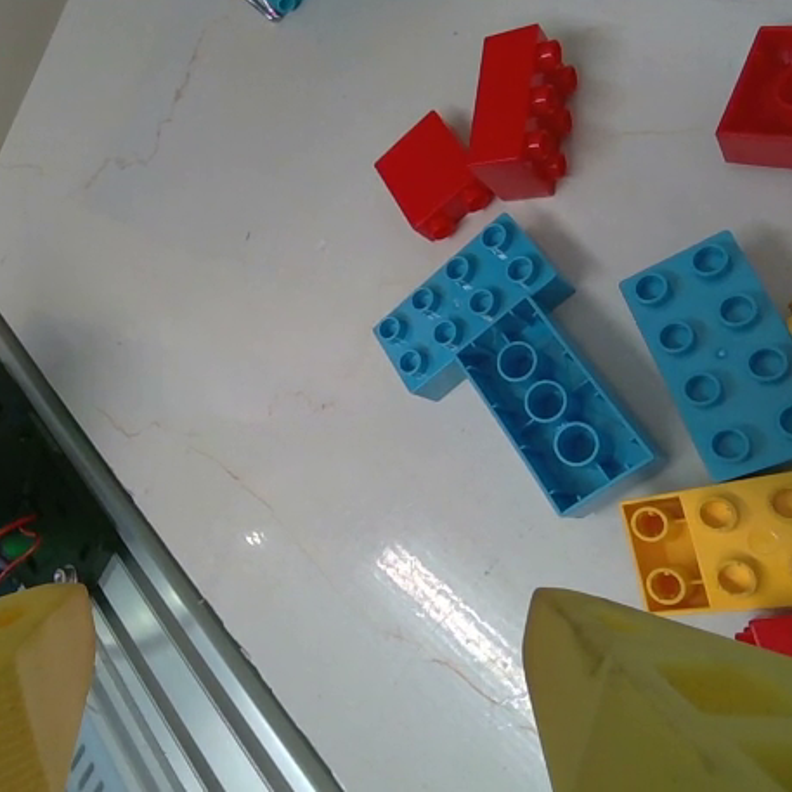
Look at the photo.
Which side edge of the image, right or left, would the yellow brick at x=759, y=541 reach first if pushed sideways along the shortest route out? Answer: right
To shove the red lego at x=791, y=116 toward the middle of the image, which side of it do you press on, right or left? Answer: right
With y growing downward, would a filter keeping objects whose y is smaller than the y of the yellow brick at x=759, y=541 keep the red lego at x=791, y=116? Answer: yes
